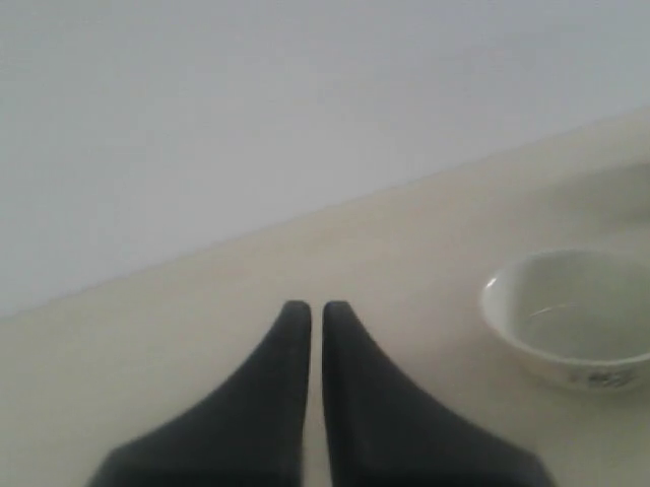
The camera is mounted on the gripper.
Prompt: How much more remote from the camera is the surface at (468, 290) than the white bowl at (569, 325) (inches)? Tell me briefly.
Response: The gap is 2.9 inches.

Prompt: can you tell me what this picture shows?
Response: a blurry view of two dark gripper fingers over a pale surface, with a white bowl partly cut off at the right edge and a plain greyish wall behind.

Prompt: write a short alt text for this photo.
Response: dark gripper fingers near a white bowl on a pale surface.

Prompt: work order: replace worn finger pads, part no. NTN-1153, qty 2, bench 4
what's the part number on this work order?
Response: NTN-1153

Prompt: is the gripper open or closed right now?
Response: almost fully closed

Prompt: What's the depth of the surface at (423, 263) in this frame (inches)? Tell me briefly.
Response: About 20.1 inches.

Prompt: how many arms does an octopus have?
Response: eight arms

Prompt: Say the depth of the surface at (282, 122). Answer in inches. Tell me briefly.
Response: Around 25.2 inches.

